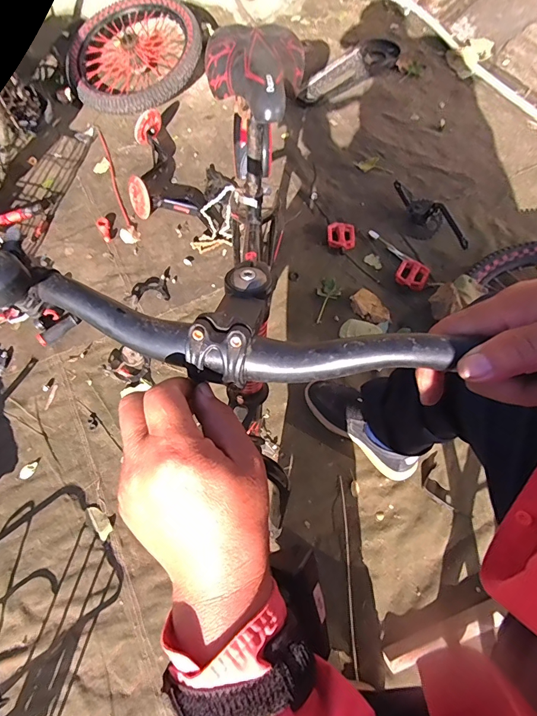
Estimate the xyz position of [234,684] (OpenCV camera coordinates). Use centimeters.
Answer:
(-1.7, 16.2, 18.0)

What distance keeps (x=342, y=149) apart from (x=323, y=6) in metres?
0.878

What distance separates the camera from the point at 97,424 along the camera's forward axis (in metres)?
0.831

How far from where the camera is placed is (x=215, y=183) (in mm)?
1201

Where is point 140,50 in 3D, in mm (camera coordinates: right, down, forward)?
(-448, -1058, 1387)

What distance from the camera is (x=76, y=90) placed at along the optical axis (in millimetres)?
1350

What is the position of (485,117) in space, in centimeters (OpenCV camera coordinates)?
(70.8, -78.7, 139.5)

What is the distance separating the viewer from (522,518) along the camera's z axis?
1.228 feet

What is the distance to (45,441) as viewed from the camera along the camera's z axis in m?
0.807

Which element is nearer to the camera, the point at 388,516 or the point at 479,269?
the point at 388,516

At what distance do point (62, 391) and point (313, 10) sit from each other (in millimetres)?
1856

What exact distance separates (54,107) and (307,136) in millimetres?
852

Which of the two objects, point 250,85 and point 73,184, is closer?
point 250,85

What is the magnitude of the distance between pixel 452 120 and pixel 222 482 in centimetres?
159.3

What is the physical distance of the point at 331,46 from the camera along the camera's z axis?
164.1 centimetres

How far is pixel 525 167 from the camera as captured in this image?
1263 mm

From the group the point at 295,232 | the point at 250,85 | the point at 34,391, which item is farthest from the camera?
the point at 295,232

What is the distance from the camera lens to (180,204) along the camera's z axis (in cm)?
111.9

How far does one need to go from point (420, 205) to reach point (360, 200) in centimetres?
16.5

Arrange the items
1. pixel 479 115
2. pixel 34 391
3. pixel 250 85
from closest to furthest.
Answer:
pixel 250 85
pixel 34 391
pixel 479 115

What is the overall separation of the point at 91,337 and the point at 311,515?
0.664 m

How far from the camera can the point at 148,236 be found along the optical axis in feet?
3.613
